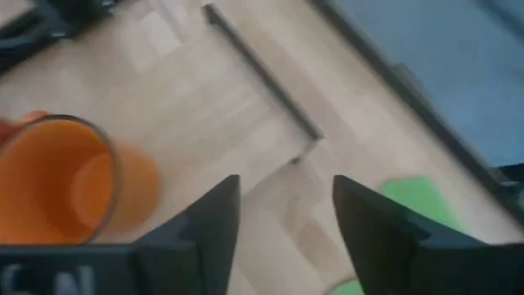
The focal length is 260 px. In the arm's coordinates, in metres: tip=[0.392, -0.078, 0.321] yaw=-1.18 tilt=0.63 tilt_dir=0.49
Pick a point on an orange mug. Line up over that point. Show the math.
Orange mug: at (65, 188)
Where the gripper would land: (282, 213)
Offset right in the image ≈ -0.220 m
Offset up in the image ≈ 0.018 m
Image right, in the arm's axes = (cos(yaw), sin(yaw)) = (cos(-1.18), sin(-1.18)) = (0.381, -0.925)
Image up, in the arm's axes = (-sin(yaw), cos(yaw)) = (0.925, 0.381)
Move = offset right · image right + offset up · image up = -0.220 · (0.381, -0.925) + 0.018 · (0.925, 0.381) = (-0.067, 0.210) m
Target = tip + move = (0.392, -0.078) + (-0.067, 0.210) = (0.325, 0.132) m
Distance to move = √((-0.067)² + 0.210²) = 0.220 m
Lined up already (within 0.02 m)? 0.220 ≥ 0.02, so no
